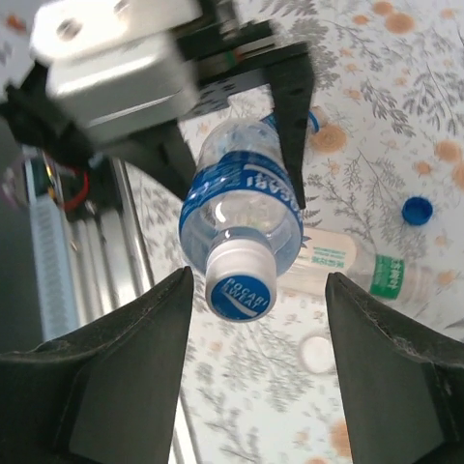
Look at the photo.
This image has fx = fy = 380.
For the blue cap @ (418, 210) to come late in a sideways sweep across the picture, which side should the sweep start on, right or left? Left
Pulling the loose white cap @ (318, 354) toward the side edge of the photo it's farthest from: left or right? Left
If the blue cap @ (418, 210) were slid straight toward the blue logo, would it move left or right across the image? Left
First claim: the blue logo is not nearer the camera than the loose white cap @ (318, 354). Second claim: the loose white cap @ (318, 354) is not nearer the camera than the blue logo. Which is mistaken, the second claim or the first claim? The first claim
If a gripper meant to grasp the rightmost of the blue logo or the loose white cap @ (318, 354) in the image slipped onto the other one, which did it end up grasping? The blue logo
